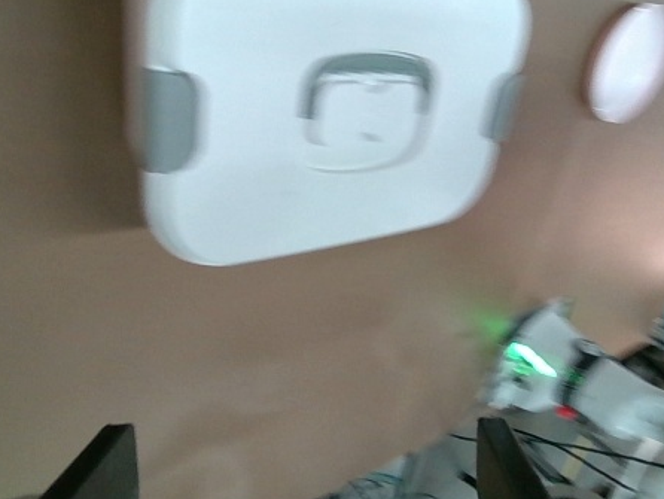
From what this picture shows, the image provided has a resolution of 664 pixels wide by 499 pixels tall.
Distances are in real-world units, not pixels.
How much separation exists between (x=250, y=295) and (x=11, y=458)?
29.2cm

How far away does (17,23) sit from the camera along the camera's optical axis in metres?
0.420

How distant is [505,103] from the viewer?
0.533 metres

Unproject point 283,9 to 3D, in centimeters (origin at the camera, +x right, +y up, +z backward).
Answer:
(-3.1, 15.5, -36.5)

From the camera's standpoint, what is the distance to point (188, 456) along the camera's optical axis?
2.486 ft

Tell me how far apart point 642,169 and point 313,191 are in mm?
894

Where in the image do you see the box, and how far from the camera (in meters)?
(240,149), 0.397 meters

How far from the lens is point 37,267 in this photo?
1.717ft

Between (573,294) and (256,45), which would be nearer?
(256,45)

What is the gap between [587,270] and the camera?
1.161 metres

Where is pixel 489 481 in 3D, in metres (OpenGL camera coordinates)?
(0.037, -0.055, -0.139)

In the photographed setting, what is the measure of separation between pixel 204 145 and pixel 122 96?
156 millimetres

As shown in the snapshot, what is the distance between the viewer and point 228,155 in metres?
0.394

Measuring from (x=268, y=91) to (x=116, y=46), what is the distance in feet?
0.545

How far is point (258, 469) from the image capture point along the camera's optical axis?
0.856 meters

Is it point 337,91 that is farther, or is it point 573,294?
point 573,294

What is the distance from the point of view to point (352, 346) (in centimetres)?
83.8

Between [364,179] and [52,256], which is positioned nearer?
[364,179]
